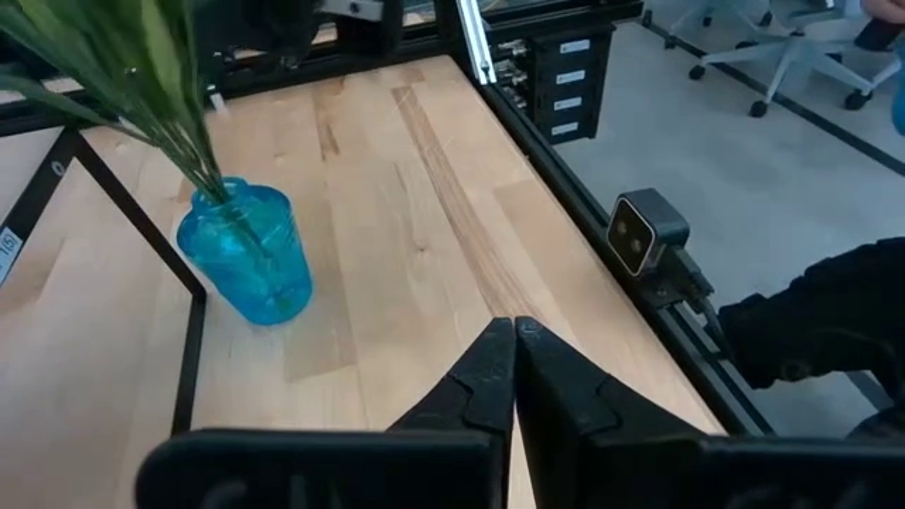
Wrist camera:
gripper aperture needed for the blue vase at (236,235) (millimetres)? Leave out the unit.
89
